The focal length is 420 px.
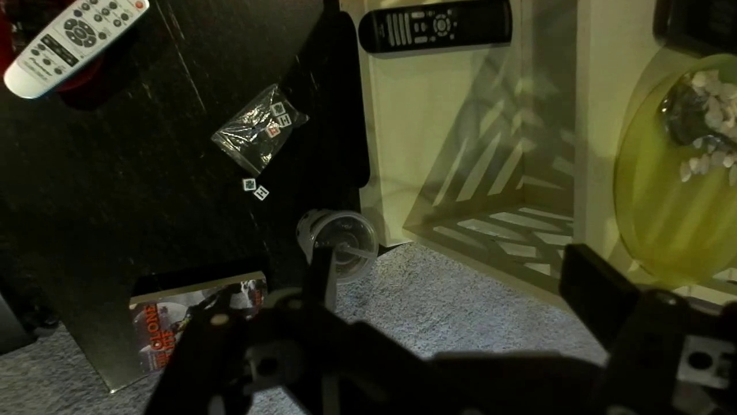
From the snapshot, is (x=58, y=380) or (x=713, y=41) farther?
(x=58, y=380)

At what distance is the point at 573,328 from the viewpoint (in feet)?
5.194

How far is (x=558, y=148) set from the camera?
0.641 meters

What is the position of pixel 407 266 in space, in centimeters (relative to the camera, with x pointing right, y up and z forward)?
(10.5, -16.2, 123.8)

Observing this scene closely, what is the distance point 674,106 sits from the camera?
33.1cm

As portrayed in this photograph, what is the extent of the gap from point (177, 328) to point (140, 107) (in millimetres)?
296

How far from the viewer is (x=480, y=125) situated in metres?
0.658

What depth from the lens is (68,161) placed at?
51.3 centimetres

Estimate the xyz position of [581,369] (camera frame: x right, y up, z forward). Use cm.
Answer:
(4.6, -3.5, 9.2)

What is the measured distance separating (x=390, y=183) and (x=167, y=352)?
38.8cm

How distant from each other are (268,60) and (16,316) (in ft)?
2.179

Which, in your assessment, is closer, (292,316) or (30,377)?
(292,316)

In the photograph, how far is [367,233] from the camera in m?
0.530

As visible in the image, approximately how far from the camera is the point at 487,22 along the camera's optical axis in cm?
61.0

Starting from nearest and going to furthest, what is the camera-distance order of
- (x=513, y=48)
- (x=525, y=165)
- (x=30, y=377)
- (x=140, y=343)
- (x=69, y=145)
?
(x=69, y=145) → (x=140, y=343) → (x=513, y=48) → (x=525, y=165) → (x=30, y=377)

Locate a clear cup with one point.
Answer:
(345,230)

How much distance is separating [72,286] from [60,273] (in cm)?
2.1

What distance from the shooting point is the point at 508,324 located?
1.446 meters
